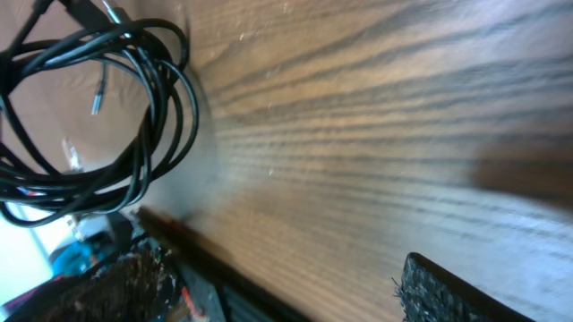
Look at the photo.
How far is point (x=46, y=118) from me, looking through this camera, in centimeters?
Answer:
70.1 cm
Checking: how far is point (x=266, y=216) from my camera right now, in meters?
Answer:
0.212 m
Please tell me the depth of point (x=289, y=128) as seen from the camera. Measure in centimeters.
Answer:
16.2 cm
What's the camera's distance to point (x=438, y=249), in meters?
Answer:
0.127 m
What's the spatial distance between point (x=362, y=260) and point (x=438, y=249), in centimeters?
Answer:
4.5 cm
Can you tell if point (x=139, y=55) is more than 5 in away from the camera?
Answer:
yes
